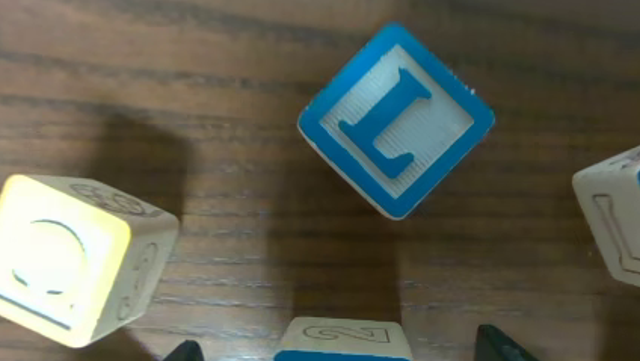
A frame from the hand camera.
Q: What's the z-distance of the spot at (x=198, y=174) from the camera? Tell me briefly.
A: 13.4 centimeters.
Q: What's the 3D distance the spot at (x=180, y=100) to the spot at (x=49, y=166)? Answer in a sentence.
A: They're about 4.1 centimeters apart.
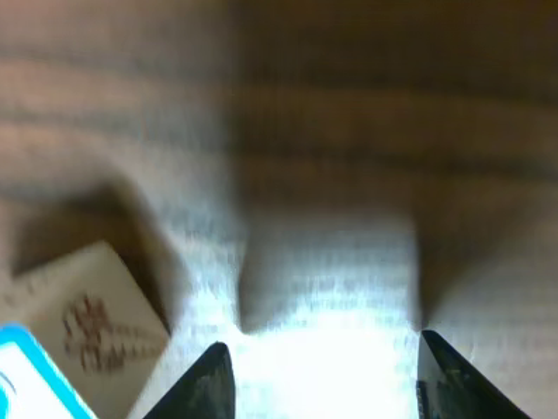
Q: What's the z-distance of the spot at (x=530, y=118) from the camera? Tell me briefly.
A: 8.2 centimeters.
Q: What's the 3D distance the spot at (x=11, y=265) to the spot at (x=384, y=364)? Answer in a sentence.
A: They're about 8.9 centimeters apart.
